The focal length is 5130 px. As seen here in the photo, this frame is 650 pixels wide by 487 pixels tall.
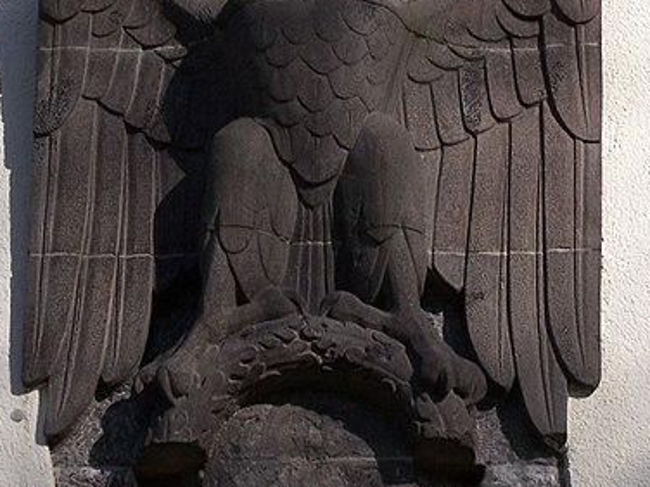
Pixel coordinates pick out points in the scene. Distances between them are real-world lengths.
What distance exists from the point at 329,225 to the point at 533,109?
0.57 metres

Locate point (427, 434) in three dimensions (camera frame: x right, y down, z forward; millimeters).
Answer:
(201, 374, 10041)

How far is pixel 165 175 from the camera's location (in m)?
10.8

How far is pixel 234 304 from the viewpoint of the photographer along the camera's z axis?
10.4 meters

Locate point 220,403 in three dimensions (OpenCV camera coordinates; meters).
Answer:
(-0.21, 0.32, 10.23)

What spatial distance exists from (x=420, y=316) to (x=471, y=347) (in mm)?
187

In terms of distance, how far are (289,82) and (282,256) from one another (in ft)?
1.26

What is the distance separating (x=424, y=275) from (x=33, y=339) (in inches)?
32.4

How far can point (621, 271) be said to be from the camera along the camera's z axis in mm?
10627

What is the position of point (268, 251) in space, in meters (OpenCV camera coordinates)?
(-0.11, 0.02, 10.45)

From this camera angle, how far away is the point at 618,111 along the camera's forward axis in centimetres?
1092

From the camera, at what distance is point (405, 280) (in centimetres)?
1034

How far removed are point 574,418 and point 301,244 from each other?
0.68 m

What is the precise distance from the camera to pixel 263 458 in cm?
1030

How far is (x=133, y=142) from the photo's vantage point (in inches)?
430

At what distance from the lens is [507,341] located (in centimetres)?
1038

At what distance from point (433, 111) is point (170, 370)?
986mm

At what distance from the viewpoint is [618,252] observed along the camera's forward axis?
1067cm
